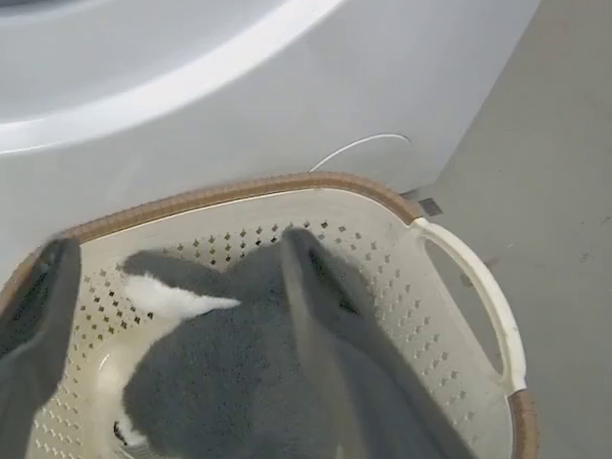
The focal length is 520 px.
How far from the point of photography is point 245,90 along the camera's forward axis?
307 mm

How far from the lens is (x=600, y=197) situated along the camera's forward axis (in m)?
0.60

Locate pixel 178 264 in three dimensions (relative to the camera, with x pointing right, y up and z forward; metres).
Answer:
(-0.094, -0.026, 0.372)

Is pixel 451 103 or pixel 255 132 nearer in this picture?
pixel 255 132

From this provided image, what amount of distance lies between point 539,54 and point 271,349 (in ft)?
1.85

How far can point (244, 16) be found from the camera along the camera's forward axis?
0.932 ft

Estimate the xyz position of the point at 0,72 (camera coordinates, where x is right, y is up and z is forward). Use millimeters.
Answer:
(-158, 82, 237)

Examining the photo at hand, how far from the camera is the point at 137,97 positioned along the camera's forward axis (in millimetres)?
286

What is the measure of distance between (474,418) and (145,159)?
0.26m

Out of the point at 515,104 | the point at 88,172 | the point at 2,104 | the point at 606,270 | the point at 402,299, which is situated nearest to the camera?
the point at 2,104

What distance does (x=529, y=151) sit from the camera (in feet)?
2.05

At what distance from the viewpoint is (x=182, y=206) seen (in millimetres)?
360

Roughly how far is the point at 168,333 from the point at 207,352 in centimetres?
4.0

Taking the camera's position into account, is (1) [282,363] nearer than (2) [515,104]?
Yes

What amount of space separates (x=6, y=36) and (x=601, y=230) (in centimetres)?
56.4

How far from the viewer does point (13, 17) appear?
0.721 feet

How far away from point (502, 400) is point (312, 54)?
0.23 metres

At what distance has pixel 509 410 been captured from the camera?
1.048 ft

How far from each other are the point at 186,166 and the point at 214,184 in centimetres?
3.6

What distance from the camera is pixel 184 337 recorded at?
13.59 inches

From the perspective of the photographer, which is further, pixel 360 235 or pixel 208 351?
pixel 360 235

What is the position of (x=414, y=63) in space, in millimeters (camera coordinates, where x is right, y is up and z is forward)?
(69, 111, 365)

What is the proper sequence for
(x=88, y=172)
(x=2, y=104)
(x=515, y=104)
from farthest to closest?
(x=515, y=104)
(x=88, y=172)
(x=2, y=104)
